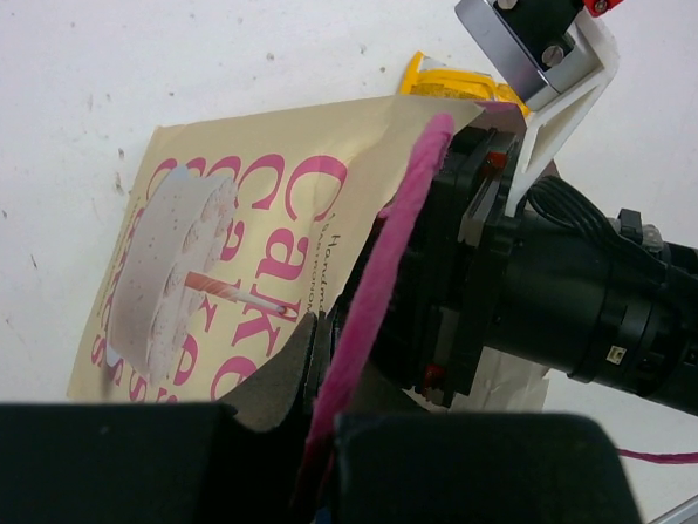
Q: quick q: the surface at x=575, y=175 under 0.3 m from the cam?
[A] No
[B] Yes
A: [A] No
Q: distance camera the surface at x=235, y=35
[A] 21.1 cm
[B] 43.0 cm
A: [B] 43.0 cm
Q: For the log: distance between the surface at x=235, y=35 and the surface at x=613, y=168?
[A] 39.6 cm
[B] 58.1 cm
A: [A] 39.6 cm
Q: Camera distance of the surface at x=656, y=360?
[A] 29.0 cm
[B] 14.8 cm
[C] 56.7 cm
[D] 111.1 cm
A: [B] 14.8 cm
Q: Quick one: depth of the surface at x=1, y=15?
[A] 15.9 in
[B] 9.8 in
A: [A] 15.9 in
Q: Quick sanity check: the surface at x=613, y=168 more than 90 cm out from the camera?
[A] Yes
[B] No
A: [B] No
